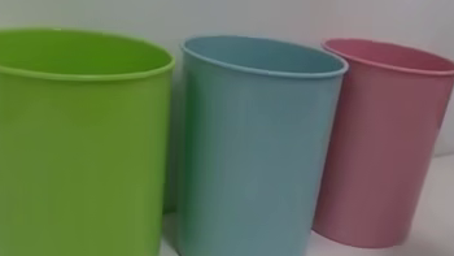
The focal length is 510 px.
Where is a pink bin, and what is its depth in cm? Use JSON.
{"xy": [384, 142], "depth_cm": 56.3}
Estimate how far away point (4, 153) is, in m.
0.35
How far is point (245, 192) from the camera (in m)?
0.47
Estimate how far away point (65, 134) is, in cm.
34.4
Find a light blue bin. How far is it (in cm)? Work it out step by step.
Position in the image: (252, 155)
Edge pixels: (179, 153), (324, 167)
Size in the image = √((324 − 179)² + (167 − 153)²) = 146 px
Actual size ≈ 14.1 cm
Depth = focal length × actual size ÷ size in the image = 510 × 14.1 ÷ 146 = 49.3 cm
